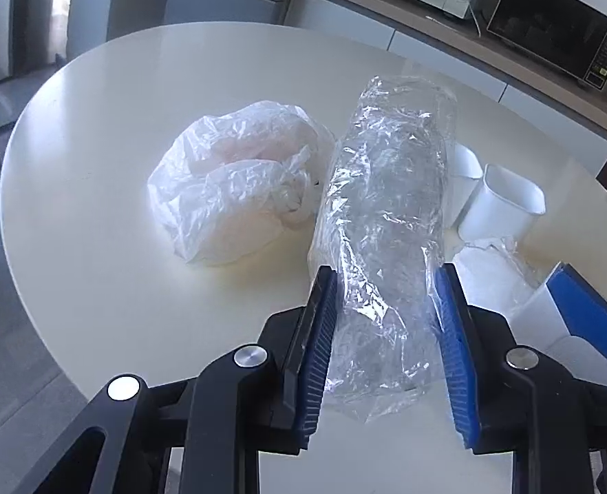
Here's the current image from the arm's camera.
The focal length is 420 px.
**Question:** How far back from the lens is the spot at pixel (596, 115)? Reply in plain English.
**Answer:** Relative to the camera, the spot at pixel (596, 115) sits at a depth of 37.3 in.

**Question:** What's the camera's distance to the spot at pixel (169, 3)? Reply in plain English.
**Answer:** The camera is separated from the spot at pixel (169, 3) by 54.6 in.

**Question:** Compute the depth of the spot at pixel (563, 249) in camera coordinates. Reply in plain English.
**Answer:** The distance from the camera to the spot at pixel (563, 249) comes out to 15.0 in.

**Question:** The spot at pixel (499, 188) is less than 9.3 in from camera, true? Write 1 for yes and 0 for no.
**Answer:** 0

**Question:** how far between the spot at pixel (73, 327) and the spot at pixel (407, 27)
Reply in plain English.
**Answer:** Going straight from the spot at pixel (73, 327) to the spot at pixel (407, 27) covers 48.8 in.

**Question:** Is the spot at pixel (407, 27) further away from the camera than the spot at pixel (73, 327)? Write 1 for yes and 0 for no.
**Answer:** 1

